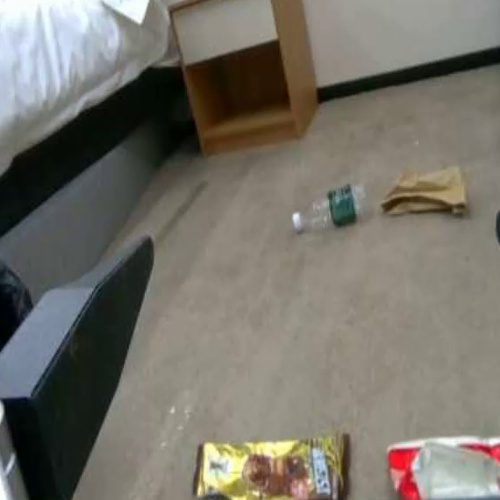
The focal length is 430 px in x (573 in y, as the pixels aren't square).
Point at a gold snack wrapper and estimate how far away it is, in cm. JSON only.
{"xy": [273, 472], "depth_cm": 55.4}
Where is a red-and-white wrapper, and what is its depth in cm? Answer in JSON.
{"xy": [460, 466], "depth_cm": 45.2}
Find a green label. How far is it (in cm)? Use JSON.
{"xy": [343, 211], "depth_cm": 98.8}
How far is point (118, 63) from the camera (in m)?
1.276
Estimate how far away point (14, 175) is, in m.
0.982
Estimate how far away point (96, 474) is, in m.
0.644
